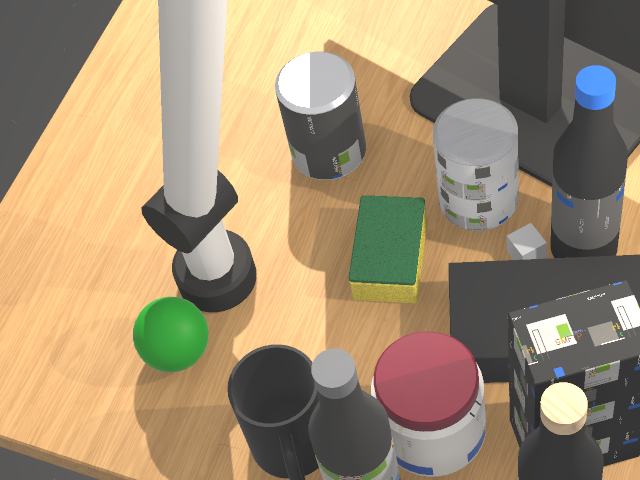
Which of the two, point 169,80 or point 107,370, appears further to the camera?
point 107,370

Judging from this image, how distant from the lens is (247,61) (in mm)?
1344

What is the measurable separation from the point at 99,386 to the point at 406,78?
0.437 meters

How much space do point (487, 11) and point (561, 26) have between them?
0.190 metres

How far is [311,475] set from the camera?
1079 mm

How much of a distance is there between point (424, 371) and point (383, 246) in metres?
0.173

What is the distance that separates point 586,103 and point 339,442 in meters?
0.319

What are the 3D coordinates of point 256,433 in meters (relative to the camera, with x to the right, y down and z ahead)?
(-0.050, 0.153, 1.013)

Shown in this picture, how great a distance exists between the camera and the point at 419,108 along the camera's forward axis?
126.7cm

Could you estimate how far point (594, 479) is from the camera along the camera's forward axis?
2.933 ft

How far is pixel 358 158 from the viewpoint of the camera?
1.238 metres

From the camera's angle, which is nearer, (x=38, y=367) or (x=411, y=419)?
(x=411, y=419)

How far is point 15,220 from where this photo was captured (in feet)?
4.163

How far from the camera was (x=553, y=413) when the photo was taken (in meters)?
0.831

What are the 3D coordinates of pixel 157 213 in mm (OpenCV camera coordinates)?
(-135, -22, 1069)

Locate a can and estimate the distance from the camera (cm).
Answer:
(321, 115), 115.9 cm

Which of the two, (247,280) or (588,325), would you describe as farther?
(247,280)

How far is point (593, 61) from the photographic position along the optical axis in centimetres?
127.0
